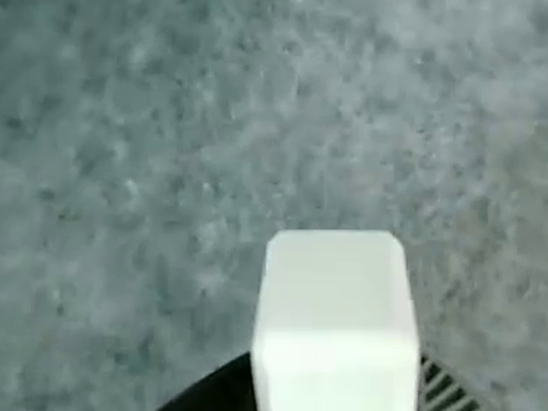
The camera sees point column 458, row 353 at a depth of 0.15 metres.
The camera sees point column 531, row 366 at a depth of 0.15 metres.
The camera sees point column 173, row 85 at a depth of 0.11 metres.
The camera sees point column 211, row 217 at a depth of 0.13 metres.
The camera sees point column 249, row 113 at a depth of 0.12 metres.
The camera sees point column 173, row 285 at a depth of 0.13 metres.
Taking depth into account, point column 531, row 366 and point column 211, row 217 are 0.08 metres apart.
